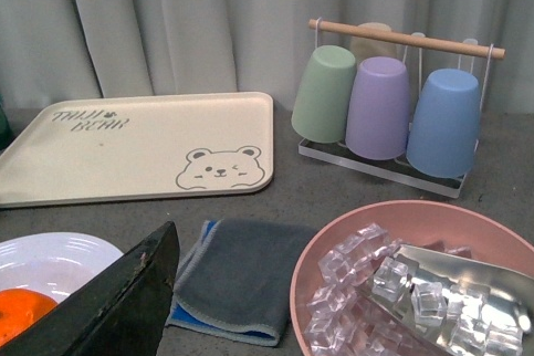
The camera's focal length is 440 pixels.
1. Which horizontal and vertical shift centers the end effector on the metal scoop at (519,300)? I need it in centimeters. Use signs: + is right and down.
+13.5, +18.4
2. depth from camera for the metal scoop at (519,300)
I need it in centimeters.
30.7
